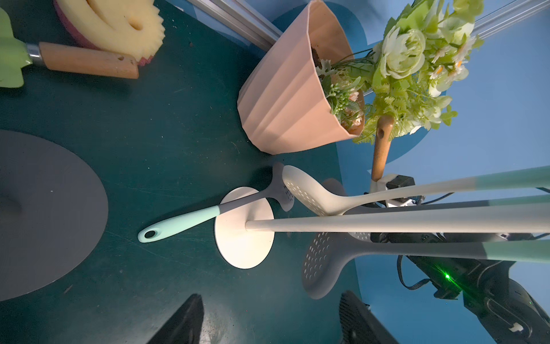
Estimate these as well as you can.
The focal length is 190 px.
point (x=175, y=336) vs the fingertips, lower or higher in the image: Lower.
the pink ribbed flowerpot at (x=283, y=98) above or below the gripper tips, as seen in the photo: Above.
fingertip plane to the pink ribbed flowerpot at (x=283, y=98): 10 inches.
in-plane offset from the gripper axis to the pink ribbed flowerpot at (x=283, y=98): Right 1 inch; up 3 inches.
